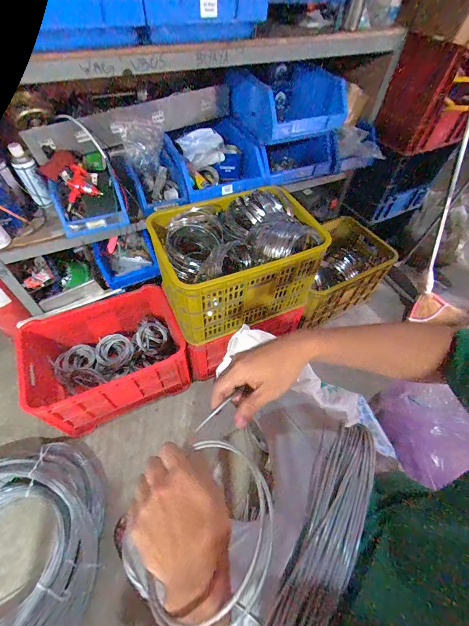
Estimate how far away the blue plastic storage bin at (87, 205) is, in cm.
94.4
